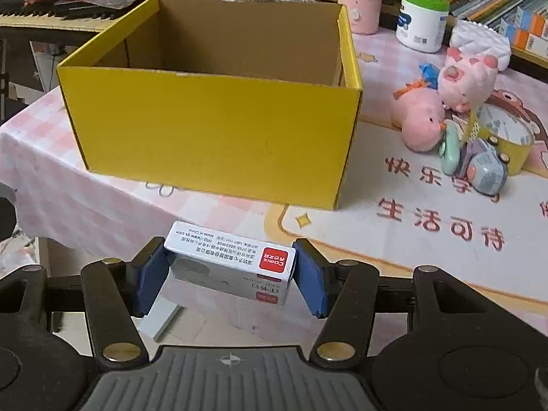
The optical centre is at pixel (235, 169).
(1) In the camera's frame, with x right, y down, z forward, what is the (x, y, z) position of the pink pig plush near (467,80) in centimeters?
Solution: 30.2, -9.9, 38.0
